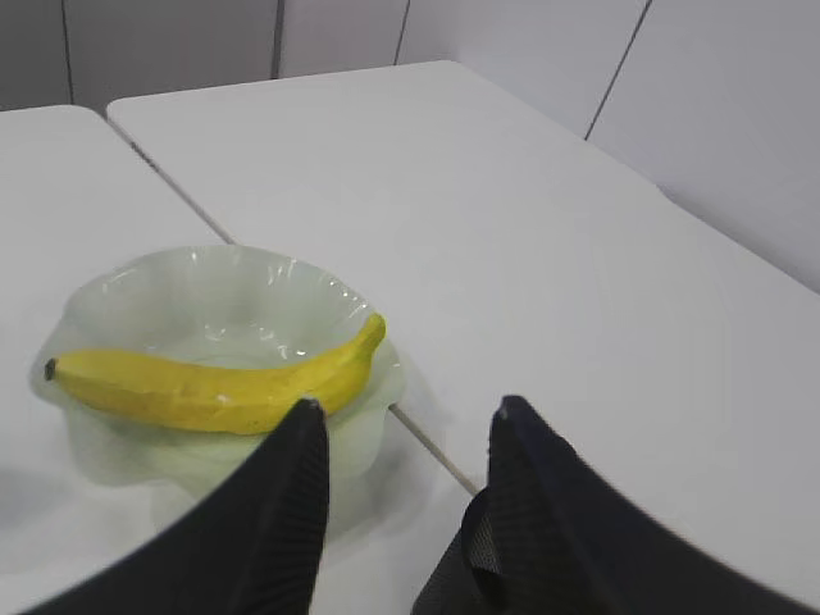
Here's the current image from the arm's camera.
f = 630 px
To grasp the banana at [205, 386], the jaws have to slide left.
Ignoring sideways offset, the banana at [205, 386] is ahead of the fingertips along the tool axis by 23.7 centimetres.
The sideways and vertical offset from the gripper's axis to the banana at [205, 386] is 12.2 centimetres left and 15.0 centimetres down.
